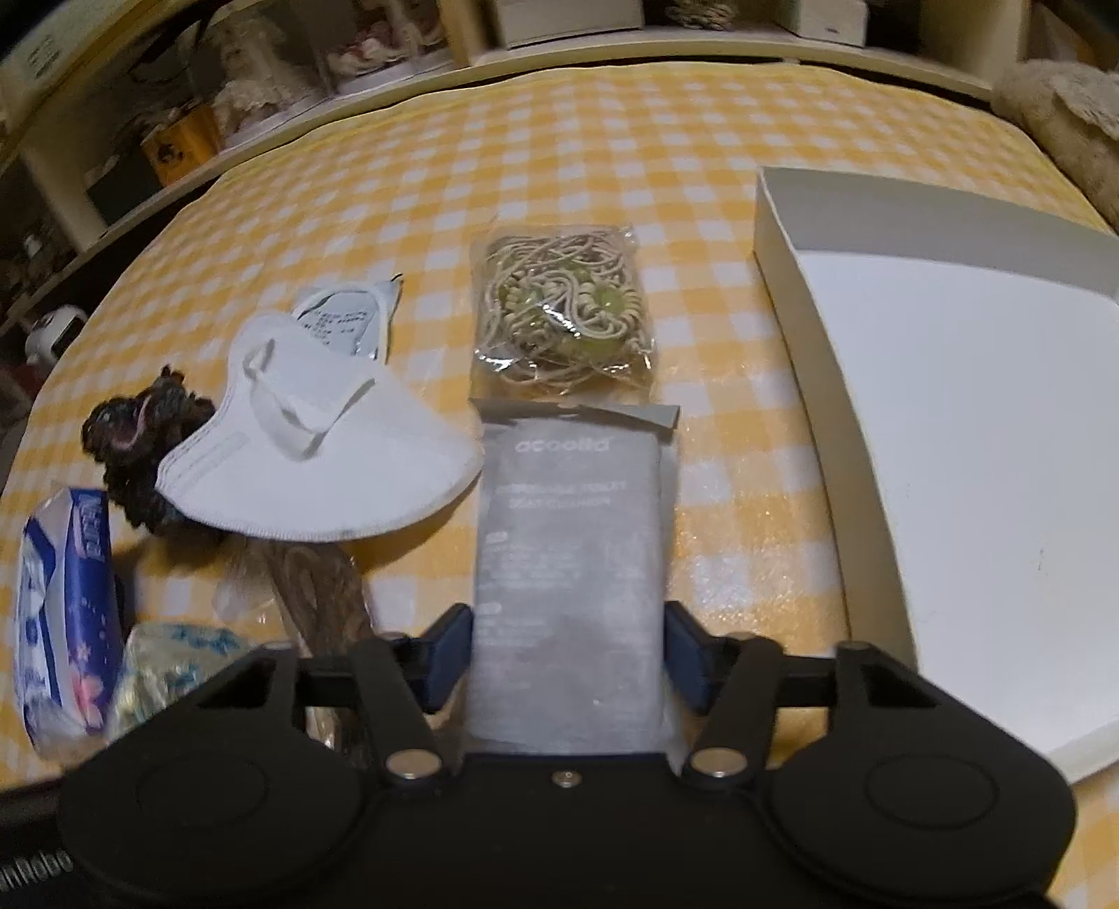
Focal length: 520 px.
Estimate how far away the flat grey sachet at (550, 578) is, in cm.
13.9
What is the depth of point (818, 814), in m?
0.043
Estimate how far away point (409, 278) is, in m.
0.268
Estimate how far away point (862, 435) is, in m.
0.134
